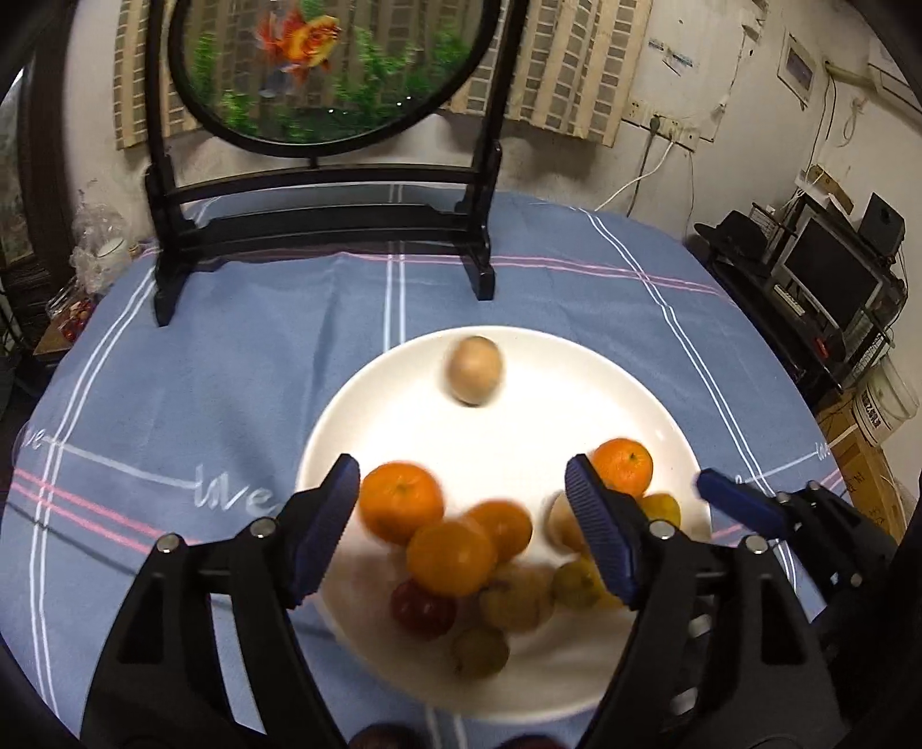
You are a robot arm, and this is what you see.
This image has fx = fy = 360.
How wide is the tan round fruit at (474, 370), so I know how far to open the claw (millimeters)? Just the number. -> 38
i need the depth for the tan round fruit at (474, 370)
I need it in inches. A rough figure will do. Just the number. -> 9
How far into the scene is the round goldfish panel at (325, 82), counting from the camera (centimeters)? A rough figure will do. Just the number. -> 22
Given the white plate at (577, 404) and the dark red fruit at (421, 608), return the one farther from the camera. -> white plate
